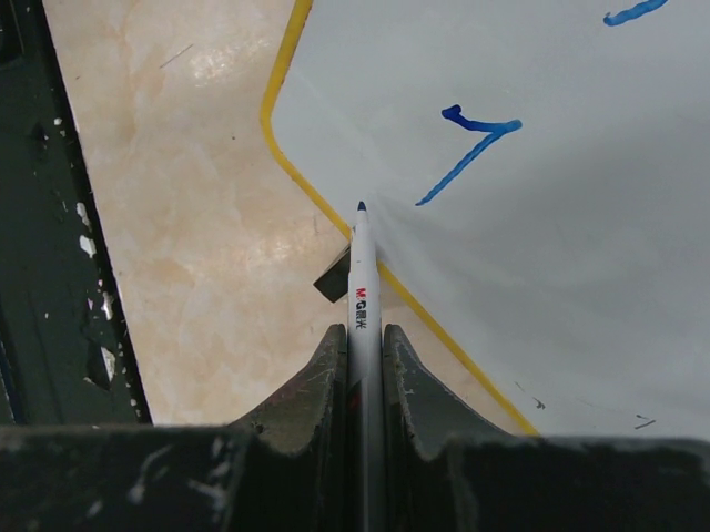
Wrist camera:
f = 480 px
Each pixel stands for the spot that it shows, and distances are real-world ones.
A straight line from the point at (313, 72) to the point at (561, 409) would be 0.159m long.
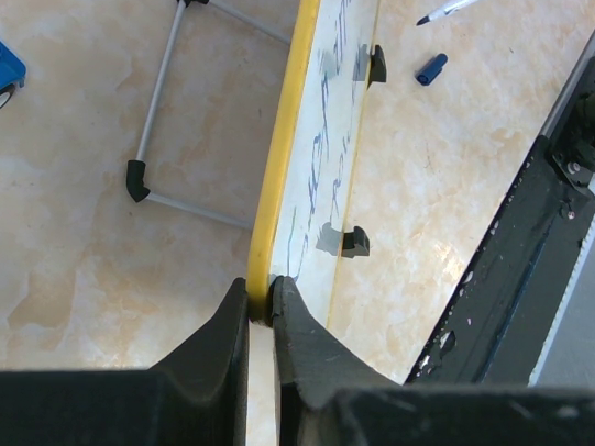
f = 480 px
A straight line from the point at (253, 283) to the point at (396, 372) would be 0.289m long.
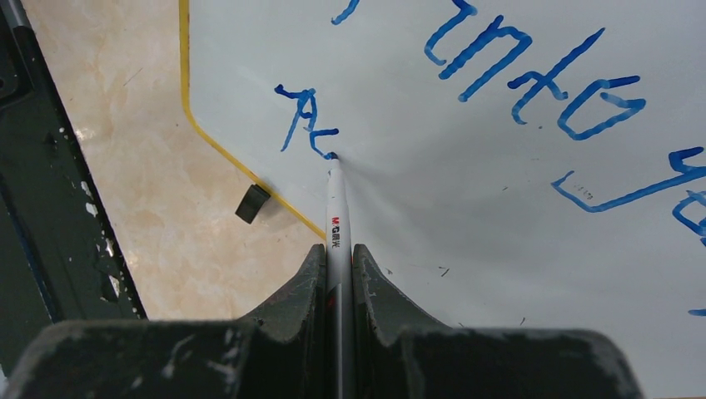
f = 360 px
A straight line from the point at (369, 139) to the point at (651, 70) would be 0.099m long.
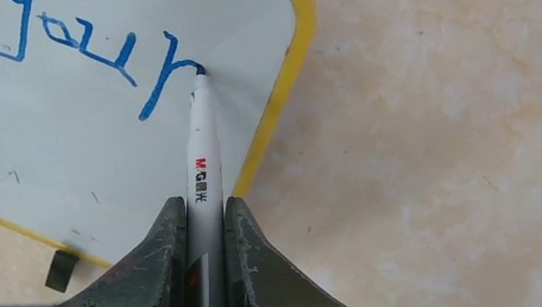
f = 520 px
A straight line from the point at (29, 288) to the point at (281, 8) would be 0.258m long.
